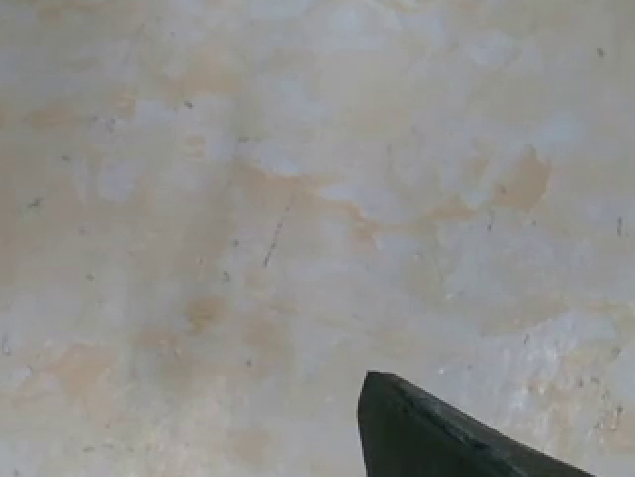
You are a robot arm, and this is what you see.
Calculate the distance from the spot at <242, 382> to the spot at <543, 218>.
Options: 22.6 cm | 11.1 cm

11.1 cm

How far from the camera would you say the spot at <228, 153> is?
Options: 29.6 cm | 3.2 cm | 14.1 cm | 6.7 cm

29.6 cm

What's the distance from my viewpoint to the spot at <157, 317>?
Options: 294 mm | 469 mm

294 mm

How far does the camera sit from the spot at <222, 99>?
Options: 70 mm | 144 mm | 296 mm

296 mm

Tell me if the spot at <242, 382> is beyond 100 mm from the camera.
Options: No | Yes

Yes

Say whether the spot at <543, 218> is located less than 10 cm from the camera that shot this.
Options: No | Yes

No

